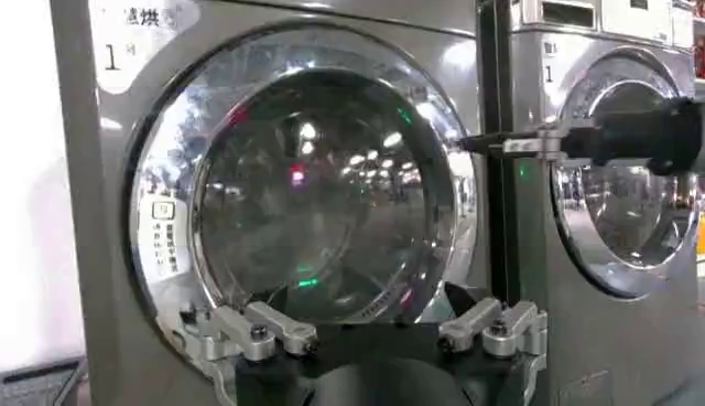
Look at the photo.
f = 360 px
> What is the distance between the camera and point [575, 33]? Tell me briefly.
74.6 cm.
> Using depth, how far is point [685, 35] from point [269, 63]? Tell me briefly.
109.8 cm or so.
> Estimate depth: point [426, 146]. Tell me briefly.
The depth is 64.1 cm.
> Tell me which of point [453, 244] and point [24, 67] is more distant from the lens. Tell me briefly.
That's point [24, 67].
